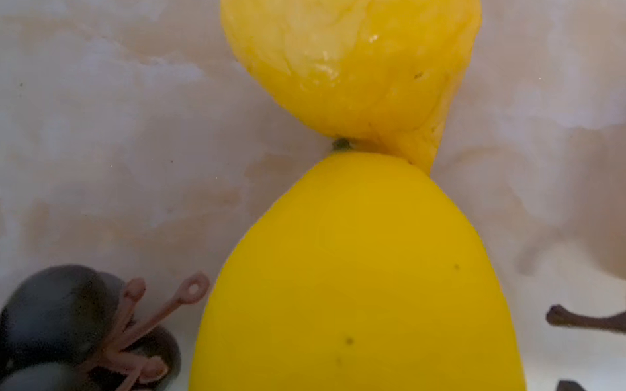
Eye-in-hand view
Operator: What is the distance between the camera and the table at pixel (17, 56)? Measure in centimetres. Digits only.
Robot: 13.6
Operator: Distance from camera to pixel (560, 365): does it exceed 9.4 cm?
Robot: yep
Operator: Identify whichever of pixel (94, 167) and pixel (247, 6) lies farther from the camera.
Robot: pixel (94, 167)
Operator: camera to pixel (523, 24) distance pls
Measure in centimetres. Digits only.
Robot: 11.7
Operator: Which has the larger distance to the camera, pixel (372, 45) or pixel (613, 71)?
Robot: pixel (613, 71)
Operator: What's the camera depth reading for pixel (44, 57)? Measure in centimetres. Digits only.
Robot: 13.5
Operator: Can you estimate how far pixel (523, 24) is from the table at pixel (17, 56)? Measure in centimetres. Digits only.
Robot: 14.3
